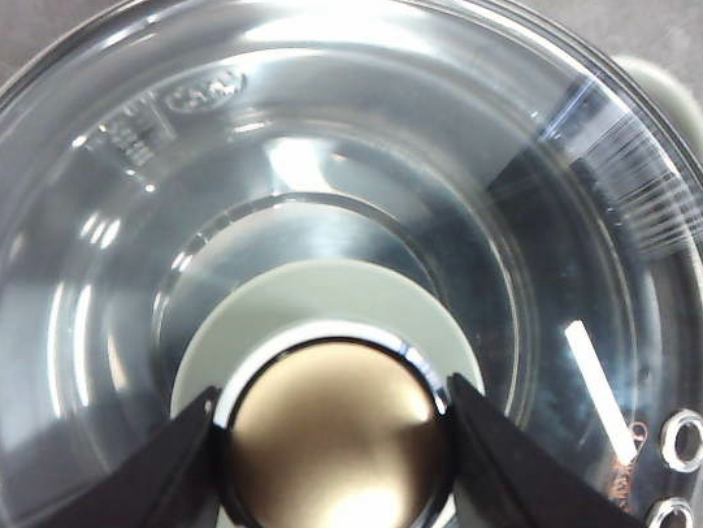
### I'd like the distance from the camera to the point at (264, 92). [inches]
About 8.3 inches from the camera.

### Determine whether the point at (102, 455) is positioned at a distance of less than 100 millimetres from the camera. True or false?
False

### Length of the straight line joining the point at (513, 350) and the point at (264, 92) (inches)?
The distance is about 6.1 inches.

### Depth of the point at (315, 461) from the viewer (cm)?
Somewhere near 10.8 centimetres.

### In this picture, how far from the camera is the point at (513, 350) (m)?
The camera is 0.268 metres from the point at (513, 350).

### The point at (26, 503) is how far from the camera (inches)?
7.4 inches or so.

